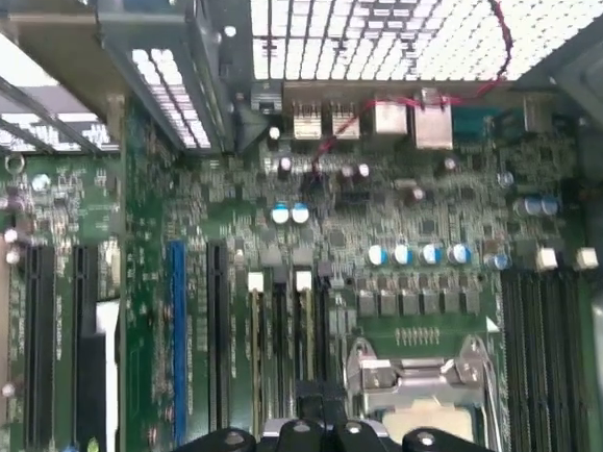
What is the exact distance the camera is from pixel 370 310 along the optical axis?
19.5cm

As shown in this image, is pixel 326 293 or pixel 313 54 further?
pixel 326 293

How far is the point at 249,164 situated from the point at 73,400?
13.7cm

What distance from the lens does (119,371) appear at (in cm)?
12.3

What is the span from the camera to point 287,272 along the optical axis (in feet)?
0.634

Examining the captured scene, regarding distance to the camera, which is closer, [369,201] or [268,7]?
[268,7]

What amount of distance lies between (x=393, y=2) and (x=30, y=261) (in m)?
0.180

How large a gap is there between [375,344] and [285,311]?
4.6 cm

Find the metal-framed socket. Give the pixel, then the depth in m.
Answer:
(420, 386), 0.191 m

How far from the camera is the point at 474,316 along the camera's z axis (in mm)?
203

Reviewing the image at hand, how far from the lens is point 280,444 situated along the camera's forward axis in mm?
104

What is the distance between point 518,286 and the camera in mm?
204

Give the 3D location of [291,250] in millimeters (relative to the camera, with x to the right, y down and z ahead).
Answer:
(-5, 12, 199)

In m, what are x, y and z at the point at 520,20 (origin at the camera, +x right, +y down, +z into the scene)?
(0.069, -0.065, 0.133)

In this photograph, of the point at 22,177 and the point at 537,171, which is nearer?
the point at 22,177

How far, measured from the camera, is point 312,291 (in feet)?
0.639

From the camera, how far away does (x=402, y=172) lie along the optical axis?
20.9cm

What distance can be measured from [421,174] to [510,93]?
0.171ft
